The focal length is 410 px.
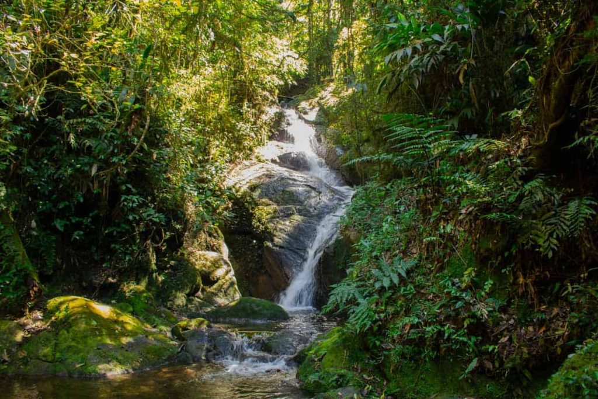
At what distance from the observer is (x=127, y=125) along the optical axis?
730 centimetres

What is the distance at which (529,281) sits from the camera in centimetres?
347

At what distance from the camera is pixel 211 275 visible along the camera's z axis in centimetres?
970

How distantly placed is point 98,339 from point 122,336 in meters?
0.35

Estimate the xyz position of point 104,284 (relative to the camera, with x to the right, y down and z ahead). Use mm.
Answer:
(-3676, 1614, 7781)

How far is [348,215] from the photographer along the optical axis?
22.6 feet

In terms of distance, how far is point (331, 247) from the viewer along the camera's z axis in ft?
33.2

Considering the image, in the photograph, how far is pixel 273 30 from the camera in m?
9.57

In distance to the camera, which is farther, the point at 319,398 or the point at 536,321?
the point at 319,398

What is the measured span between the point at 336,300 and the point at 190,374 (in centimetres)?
222

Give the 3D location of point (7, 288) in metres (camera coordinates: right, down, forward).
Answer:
(-4.07, 1.25, 5.74)

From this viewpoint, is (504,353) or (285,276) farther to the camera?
(285,276)

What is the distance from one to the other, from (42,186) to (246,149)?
7607 mm

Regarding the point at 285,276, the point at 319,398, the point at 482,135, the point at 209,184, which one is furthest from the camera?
the point at 285,276

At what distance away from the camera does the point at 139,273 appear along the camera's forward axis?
8352mm

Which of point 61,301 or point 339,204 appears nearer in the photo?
point 61,301

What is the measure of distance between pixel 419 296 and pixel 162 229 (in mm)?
6097

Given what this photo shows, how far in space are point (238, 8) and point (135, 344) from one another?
584 cm

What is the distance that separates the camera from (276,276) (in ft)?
35.1

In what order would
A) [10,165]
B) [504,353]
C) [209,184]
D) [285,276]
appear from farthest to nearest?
[285,276] > [209,184] > [10,165] > [504,353]

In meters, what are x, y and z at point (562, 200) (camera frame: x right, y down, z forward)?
(2.26, 0.01, 3.53)

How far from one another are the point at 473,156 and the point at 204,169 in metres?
5.94

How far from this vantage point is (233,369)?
5746mm
